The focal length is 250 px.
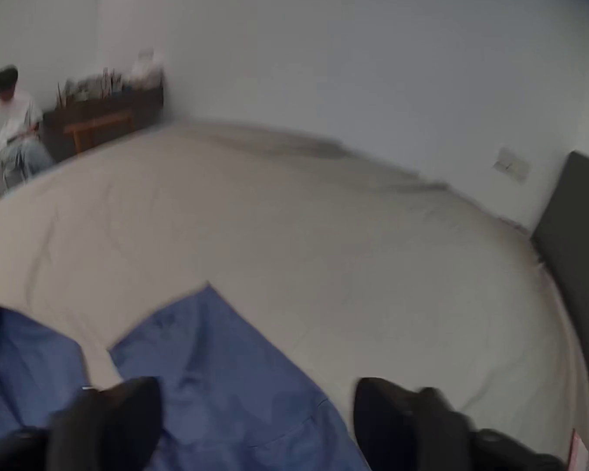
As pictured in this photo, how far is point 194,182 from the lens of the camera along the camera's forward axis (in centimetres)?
61.5

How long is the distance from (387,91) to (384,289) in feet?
3.047

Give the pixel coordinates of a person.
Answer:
[13,127]

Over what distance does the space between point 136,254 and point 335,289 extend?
340mm

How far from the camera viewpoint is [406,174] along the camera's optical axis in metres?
1.007

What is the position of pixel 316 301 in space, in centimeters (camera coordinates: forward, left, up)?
(34.9, -3.2, -9.4)

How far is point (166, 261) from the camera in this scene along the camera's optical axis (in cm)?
36.3

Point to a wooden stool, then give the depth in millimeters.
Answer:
(99, 122), 969 millimeters

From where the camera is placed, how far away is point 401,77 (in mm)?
875

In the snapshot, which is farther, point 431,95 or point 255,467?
point 431,95

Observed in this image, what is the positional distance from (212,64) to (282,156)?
33.16 inches

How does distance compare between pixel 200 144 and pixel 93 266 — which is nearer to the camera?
pixel 93 266

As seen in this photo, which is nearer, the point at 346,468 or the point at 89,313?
the point at 346,468

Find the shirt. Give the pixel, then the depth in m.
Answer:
(236, 412), 0.202 m

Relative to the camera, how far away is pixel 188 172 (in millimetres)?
670

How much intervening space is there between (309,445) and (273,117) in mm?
1313

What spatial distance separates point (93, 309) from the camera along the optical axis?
0.260 meters

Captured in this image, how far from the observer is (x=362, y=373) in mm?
265

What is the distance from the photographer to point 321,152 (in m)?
0.998

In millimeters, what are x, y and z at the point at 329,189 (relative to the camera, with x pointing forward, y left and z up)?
(690, -98, 130)
